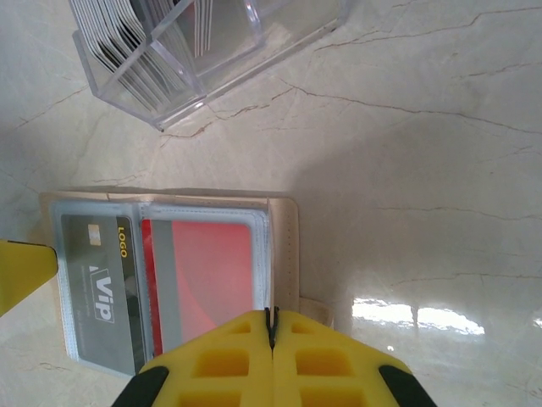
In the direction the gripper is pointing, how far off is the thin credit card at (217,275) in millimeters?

49

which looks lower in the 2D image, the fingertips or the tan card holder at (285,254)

the fingertips

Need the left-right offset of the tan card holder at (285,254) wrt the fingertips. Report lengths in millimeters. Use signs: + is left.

-6

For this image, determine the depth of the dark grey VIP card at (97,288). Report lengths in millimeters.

177

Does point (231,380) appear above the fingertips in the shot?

no

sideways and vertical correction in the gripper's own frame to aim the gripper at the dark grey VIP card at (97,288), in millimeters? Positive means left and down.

(+93, +46)

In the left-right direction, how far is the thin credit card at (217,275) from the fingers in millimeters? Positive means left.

+23

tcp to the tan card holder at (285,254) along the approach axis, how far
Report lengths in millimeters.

46

